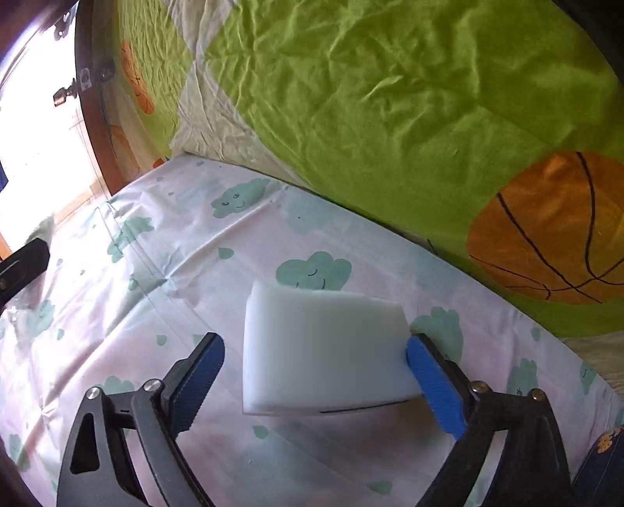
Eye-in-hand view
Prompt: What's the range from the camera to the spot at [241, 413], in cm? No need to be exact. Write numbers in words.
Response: eleven centimetres

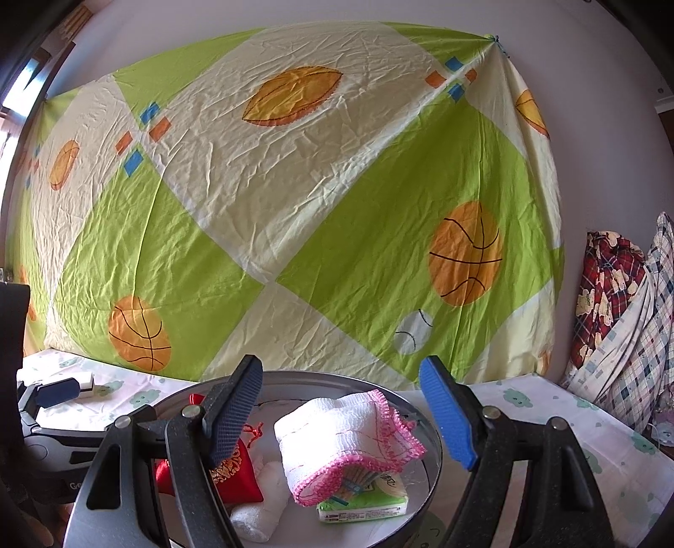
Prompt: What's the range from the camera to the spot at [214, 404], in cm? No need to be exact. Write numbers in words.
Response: eight centimetres

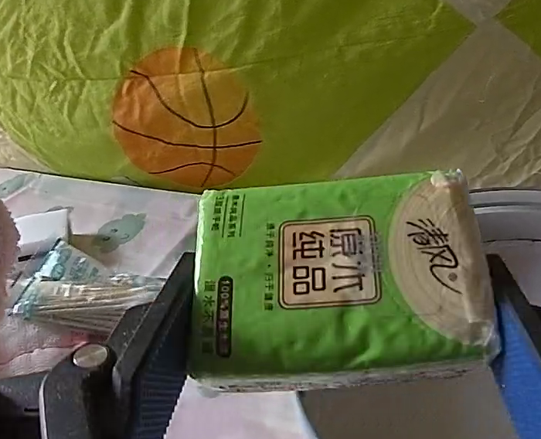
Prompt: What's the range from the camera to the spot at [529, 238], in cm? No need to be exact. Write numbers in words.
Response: thirty-one centimetres

